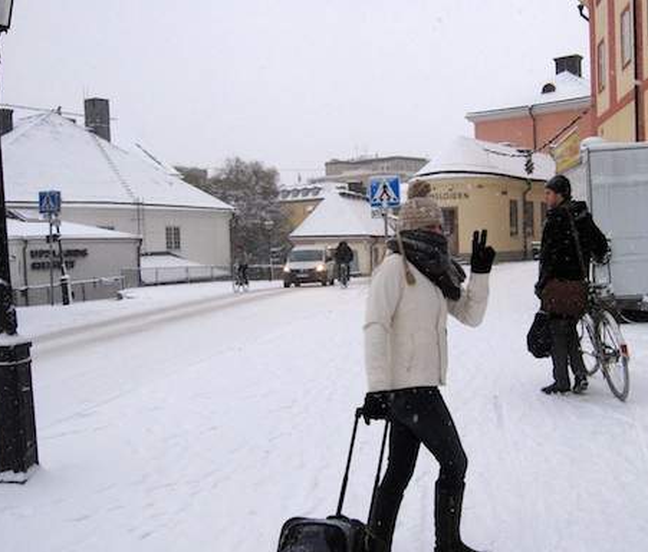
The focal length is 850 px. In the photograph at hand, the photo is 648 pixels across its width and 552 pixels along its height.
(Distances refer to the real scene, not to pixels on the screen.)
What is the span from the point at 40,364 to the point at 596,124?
24641 millimetres

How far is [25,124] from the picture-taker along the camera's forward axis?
172ft

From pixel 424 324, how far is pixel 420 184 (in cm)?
67

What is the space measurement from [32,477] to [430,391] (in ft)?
11.5

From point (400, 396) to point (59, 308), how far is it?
22.7m

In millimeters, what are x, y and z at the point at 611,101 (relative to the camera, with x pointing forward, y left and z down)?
(28923, -9738, -5908)

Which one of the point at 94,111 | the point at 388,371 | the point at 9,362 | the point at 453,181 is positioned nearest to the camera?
the point at 388,371

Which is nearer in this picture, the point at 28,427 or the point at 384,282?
the point at 384,282

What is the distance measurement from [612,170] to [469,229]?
117 feet

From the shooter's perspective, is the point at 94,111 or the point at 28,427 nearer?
the point at 28,427

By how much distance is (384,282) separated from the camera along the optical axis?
12.6ft

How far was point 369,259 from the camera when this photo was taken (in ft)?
189

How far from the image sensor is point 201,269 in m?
52.1

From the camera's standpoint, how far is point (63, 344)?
15.6m

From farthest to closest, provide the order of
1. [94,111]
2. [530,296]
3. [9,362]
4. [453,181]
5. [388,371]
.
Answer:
[94,111]
[453,181]
[530,296]
[9,362]
[388,371]

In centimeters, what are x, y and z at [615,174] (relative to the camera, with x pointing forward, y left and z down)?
(1246, -427, -148)

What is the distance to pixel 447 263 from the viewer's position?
3958 millimetres

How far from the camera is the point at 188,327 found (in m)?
17.7

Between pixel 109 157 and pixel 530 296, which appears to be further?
pixel 109 157

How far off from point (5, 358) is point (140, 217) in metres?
46.2

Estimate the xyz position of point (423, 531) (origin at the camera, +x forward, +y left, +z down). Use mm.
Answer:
(4669, -551, 1416)

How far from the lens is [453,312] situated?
4120 mm

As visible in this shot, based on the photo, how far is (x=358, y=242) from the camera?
59.3 metres
